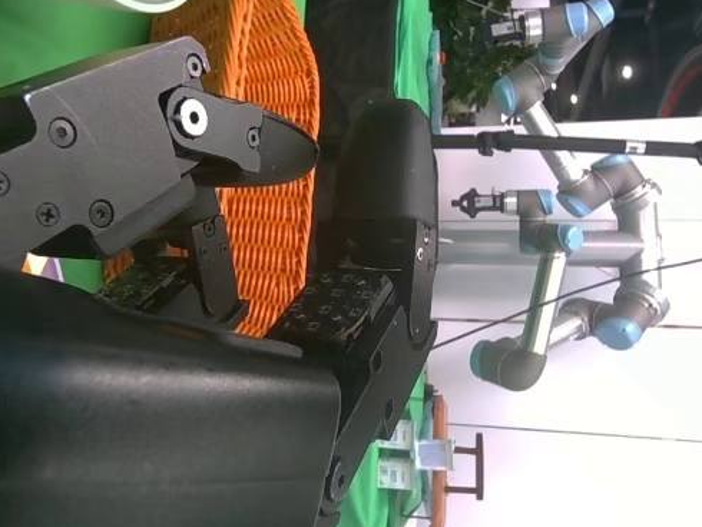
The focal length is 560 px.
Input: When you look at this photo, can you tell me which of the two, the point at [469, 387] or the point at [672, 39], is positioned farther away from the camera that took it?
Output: The point at [672, 39]
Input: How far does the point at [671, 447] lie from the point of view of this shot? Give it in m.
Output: 1.74 m
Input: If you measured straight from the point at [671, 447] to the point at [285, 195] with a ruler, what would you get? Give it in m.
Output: 1.76 m
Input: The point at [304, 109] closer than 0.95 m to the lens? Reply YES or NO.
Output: YES
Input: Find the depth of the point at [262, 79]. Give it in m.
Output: 0.50 m
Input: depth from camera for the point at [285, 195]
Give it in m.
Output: 0.48 m
